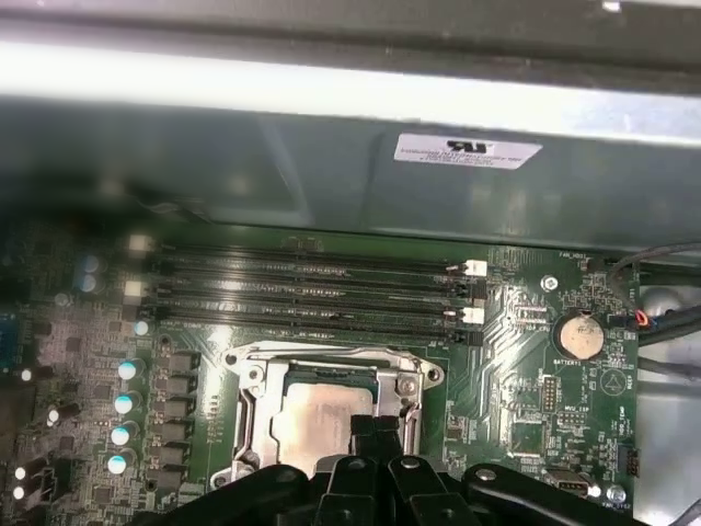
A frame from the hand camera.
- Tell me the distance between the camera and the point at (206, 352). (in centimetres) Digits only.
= 20.1
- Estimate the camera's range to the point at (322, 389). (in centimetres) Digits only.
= 19.2
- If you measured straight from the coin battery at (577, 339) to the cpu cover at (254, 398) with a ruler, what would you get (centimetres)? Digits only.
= 14.9
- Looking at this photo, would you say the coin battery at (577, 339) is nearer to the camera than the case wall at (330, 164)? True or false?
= False
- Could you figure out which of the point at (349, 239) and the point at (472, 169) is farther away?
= point at (349, 239)
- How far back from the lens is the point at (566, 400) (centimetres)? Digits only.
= 20.1
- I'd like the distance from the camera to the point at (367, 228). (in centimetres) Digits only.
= 19.2
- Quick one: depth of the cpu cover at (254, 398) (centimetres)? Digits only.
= 19.7
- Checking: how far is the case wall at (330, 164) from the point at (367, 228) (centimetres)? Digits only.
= 8.0
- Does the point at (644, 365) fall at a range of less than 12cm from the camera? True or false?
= False
